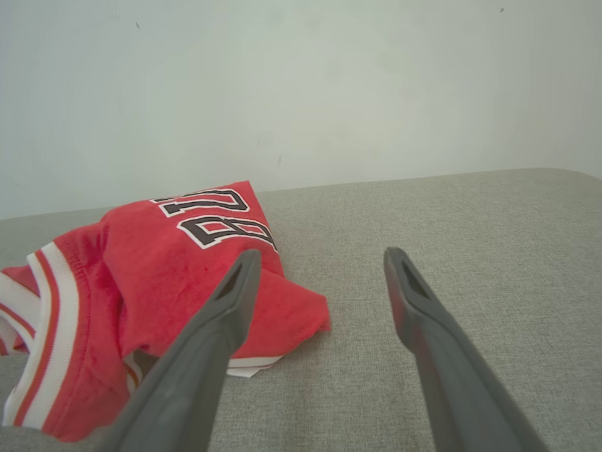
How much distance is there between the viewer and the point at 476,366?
6.1 centimetres

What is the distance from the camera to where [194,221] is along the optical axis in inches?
7.82

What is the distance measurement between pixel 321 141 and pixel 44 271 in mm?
476

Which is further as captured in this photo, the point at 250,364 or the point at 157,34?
the point at 157,34

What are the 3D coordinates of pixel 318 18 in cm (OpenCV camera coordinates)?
(2.8, -32.4, 49.7)

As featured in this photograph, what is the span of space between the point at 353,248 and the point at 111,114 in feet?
1.857

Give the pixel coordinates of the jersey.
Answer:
(138,289)

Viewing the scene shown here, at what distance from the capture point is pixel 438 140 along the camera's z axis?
54.3 cm

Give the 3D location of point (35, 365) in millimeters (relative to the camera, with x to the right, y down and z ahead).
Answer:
(-120, 63, 141)

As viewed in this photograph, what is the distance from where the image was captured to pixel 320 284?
0.800 ft

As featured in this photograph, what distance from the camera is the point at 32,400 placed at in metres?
0.136

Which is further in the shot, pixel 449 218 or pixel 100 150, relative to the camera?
pixel 100 150

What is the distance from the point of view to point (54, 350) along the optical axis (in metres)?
0.147

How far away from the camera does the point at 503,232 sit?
26.9cm

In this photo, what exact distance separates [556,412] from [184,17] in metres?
0.662

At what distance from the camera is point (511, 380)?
153 mm

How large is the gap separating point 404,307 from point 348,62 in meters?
0.524

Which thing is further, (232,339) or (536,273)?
(536,273)
